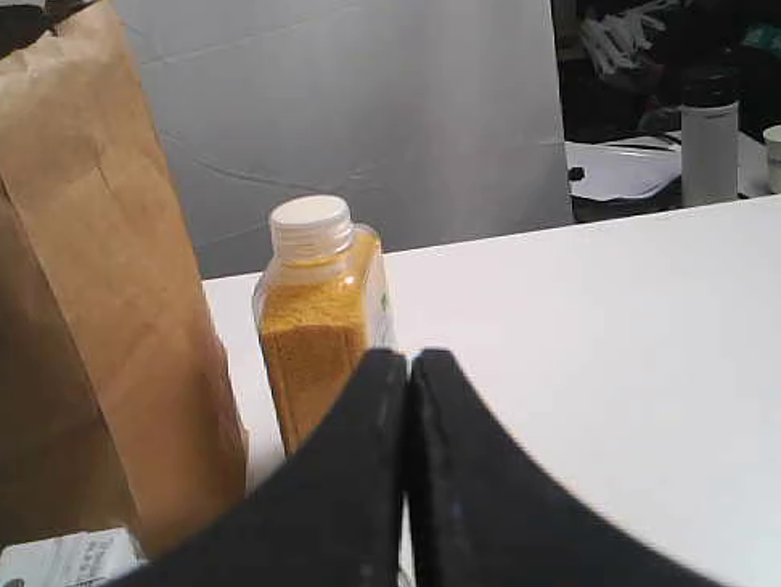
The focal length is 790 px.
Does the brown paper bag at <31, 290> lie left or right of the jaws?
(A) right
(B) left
(B)

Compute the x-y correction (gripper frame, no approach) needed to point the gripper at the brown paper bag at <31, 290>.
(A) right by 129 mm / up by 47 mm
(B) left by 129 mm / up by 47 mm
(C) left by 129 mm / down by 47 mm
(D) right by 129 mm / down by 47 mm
(C)

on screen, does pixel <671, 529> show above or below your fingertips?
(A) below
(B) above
(A)

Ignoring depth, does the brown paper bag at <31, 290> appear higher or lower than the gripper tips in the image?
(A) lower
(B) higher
(B)

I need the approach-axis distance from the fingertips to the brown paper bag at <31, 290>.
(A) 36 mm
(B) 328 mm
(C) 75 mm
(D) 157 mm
(D)

